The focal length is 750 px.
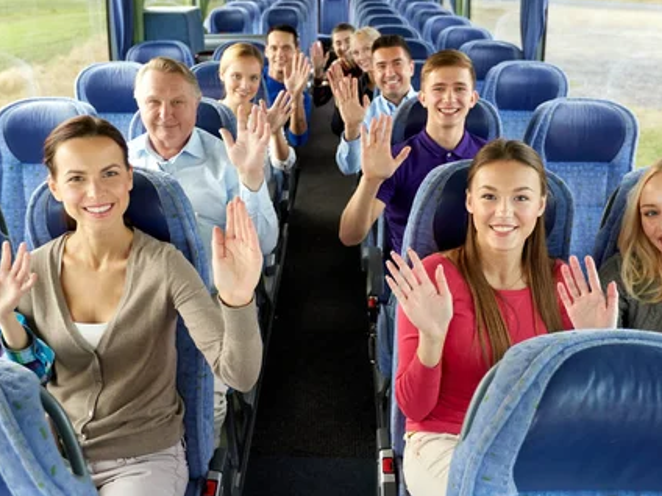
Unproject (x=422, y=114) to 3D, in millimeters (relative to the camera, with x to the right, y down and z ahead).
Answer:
(417, -609, 3459)

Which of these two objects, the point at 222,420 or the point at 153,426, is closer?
the point at 153,426

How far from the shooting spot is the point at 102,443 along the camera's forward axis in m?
1.88

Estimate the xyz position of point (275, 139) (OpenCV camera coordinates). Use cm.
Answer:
(-29, -57, 394)

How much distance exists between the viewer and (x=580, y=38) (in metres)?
6.66

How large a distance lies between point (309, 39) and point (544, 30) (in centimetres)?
564

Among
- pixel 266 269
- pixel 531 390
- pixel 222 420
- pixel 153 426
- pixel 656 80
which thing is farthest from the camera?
pixel 656 80

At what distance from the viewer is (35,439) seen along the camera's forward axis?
1.08 meters

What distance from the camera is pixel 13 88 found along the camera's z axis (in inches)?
190

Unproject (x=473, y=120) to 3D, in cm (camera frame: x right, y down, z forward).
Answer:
(66, -59, 350)

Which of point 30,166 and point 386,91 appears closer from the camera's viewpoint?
point 30,166

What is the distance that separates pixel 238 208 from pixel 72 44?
516 centimetres

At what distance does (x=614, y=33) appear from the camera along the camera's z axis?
17.6 ft

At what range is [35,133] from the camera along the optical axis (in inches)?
139

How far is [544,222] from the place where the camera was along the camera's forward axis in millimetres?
2214

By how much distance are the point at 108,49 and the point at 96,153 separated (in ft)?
18.3

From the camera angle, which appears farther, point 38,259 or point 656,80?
point 656,80

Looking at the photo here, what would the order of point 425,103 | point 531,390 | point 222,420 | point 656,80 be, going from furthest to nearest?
point 656,80 > point 425,103 > point 222,420 > point 531,390

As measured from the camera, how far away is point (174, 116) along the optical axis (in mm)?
2953

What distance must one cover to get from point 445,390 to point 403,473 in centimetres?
27

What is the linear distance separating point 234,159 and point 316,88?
17.4 ft

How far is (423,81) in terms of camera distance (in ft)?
10.5

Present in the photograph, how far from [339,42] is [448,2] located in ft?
30.9
